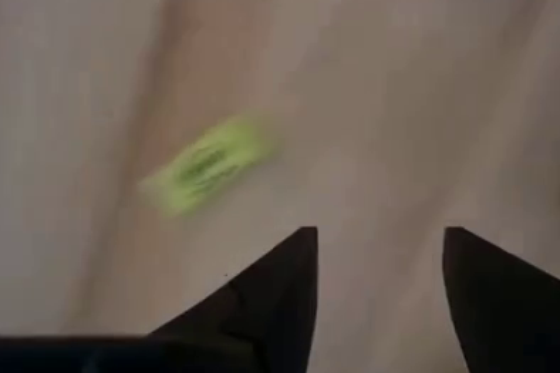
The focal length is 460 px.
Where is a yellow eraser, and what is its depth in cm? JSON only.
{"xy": [206, 167], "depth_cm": 19.7}
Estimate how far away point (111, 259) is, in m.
0.213
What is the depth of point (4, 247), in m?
0.211
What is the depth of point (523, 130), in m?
0.196
